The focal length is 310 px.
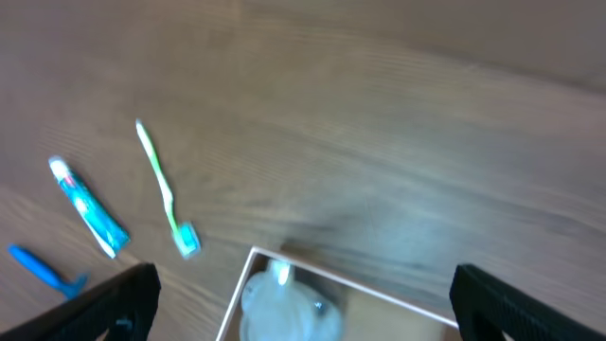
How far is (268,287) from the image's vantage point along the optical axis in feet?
0.78

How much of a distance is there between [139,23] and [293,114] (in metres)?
0.30

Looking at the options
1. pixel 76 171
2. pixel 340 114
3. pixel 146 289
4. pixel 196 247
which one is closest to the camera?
pixel 146 289

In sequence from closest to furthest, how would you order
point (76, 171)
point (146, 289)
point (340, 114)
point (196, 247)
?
1. point (146, 289)
2. point (196, 247)
3. point (340, 114)
4. point (76, 171)

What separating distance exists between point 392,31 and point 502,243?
287 millimetres

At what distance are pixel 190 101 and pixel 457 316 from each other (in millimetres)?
407

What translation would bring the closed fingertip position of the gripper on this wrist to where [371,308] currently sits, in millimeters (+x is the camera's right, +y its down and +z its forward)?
(74, 110, 223)

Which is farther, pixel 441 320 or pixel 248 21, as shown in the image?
pixel 248 21

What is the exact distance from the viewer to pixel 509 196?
13.00 inches

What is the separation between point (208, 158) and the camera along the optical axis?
392mm

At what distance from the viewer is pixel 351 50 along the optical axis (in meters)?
0.41

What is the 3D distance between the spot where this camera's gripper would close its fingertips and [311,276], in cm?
25.4

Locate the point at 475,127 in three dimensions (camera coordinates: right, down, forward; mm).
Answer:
(205, -49, 357)

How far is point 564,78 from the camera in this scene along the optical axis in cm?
35.3

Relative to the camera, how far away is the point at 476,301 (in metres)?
0.08

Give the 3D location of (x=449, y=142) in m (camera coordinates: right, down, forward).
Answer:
(0.173, -0.031, 0.356)

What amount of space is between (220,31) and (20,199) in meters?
0.36

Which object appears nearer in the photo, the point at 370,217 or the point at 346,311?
the point at 346,311

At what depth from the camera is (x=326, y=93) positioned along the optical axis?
0.40 metres

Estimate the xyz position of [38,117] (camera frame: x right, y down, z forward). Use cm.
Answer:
(-38.6, -7.6, 44.8)

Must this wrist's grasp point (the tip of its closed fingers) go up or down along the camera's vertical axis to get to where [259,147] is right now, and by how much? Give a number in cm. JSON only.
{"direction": "up", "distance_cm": 6.2}

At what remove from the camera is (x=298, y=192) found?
0.36m

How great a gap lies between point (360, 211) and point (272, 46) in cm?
25.6

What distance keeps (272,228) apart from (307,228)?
0.04 metres

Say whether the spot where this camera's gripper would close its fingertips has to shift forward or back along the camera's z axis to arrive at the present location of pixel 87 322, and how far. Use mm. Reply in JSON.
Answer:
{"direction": "back", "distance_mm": 28}

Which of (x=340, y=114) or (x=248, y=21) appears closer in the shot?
(x=340, y=114)

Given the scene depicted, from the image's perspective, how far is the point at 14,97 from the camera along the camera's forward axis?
466 mm
